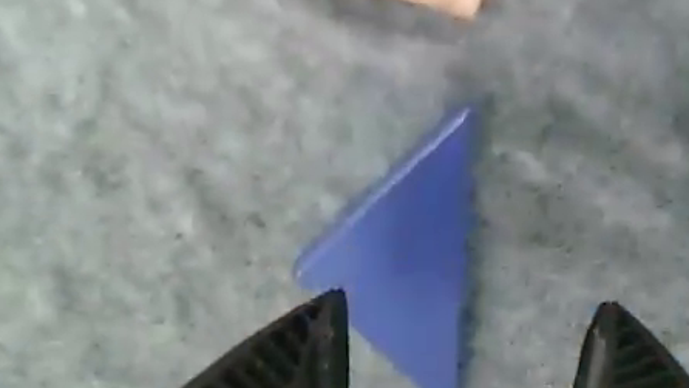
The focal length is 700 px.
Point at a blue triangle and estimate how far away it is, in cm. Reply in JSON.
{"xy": [413, 252], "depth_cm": 14.5}
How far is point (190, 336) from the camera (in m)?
0.156
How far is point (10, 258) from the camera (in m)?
0.151
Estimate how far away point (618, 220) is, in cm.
14.6
